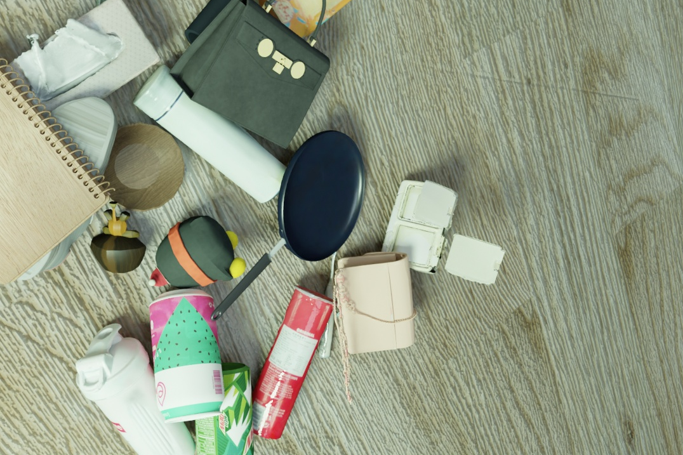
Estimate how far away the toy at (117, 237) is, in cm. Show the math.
Opposite edges: (115, 201), (115, 273)
Actual size parallel to the image plane ≈ 9.5 cm
Size in the image = 273 - 201 = 72 px
Focal length ≈ 580 px
Depth = focal length · actual size / size in the image = 580 · 9.5 / 72 = 76.5 cm
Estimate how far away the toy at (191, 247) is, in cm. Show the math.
Opposite edges: (155, 261), (244, 261)
Actual size parallel to the image plane ≈ 12.3 cm
Size in the image = 244 - 155 = 89 px
Depth = focal length · actual size / size in the image = 580 · 12.3 / 89 = 80.2 cm
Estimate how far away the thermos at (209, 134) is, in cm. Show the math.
Opposite edges: (145, 82), (279, 191)
Actual size parallel to the image plane ≈ 23.7 cm
Size in the image = √((279 - 145)² + (191 - 82)²) = 173 px
Depth = focal length · actual size / size in the image = 580 · 23.7 / 173 = 79.5 cm
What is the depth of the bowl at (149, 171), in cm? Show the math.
Opposite edges: (144, 123), (144, 210)
Actual size parallel to the image plane ≈ 11.7 cm
Size in the image = 210 - 123 = 87 px
Depth = focal length · actual size / size in the image = 580 · 11.7 / 87 = 78.0 cm
